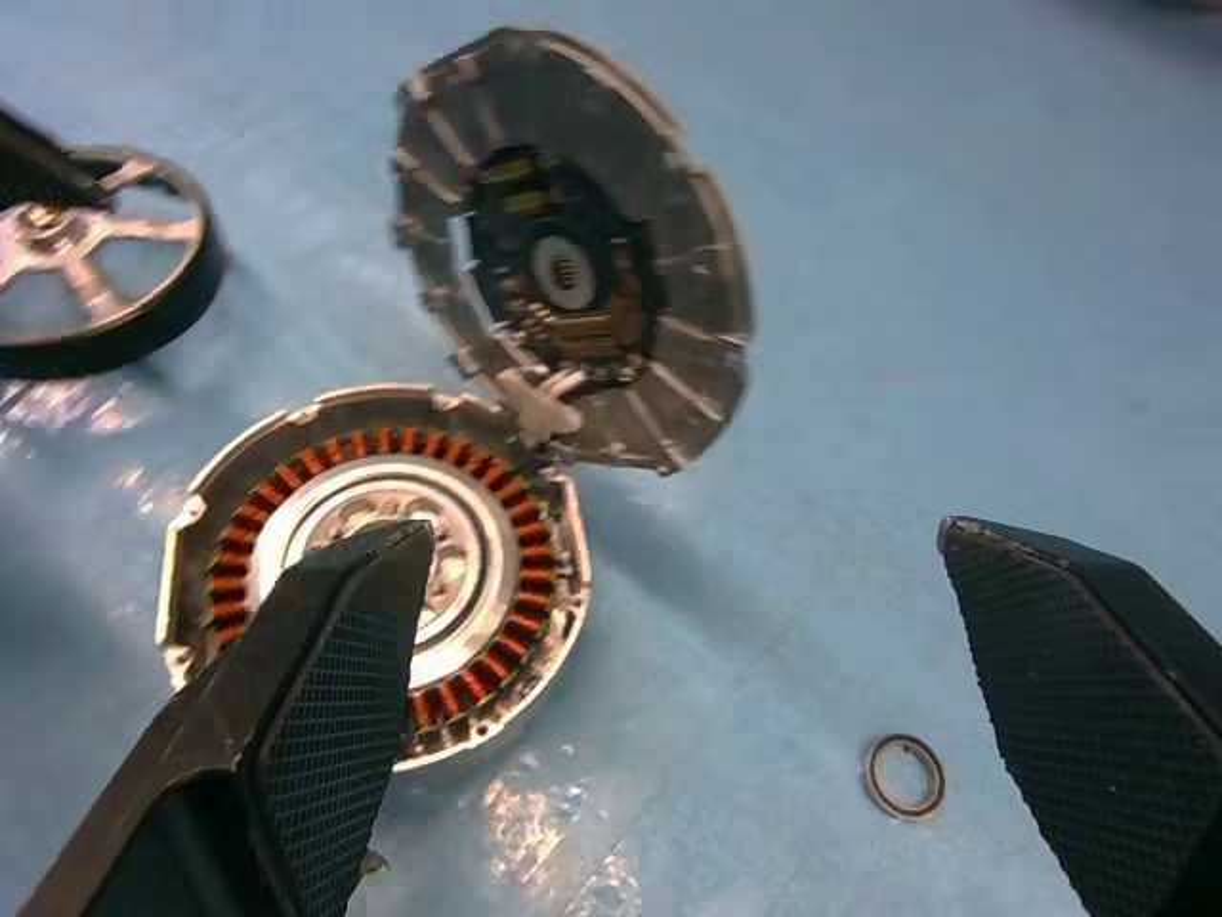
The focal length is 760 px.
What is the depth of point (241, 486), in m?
0.19
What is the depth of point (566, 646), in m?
0.17
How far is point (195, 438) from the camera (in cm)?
22.5
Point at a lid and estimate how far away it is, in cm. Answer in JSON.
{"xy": [569, 239], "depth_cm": 15.4}
